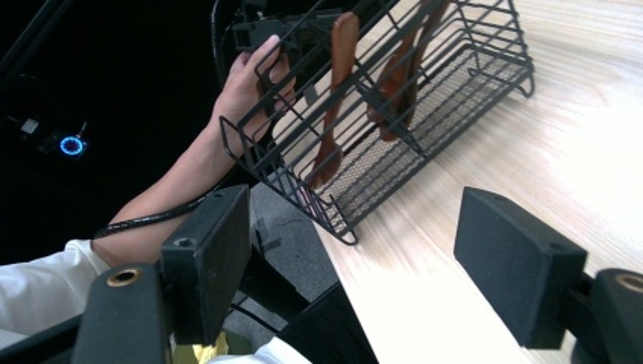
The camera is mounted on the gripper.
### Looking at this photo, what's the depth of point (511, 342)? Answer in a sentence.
Looking through the camera, point (511, 342) is about 19.0 cm away.

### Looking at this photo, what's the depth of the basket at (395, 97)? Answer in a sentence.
Looking through the camera, the basket at (395, 97) is about 25.6 cm away.

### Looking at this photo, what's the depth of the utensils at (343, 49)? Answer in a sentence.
Looking through the camera, the utensils at (343, 49) is about 18.3 cm away.

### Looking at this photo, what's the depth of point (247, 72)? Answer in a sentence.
Looking through the camera, point (247, 72) is about 33.5 cm away.

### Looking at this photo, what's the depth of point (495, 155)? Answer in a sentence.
Looking through the camera, point (495, 155) is about 25.9 cm away.

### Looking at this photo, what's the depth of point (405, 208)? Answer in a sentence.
Looking through the camera, point (405, 208) is about 28.6 cm away.

